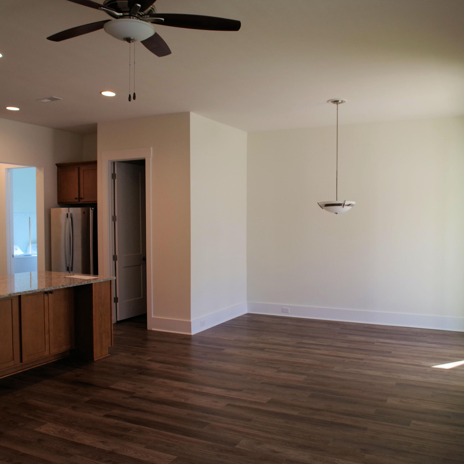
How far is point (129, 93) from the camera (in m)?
2.747
